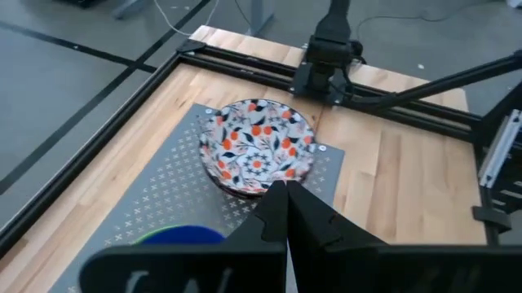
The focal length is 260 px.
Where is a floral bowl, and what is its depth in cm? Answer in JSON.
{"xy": [257, 148], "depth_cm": 32.3}
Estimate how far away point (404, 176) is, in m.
0.524
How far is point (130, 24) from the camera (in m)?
2.427
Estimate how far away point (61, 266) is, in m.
0.393
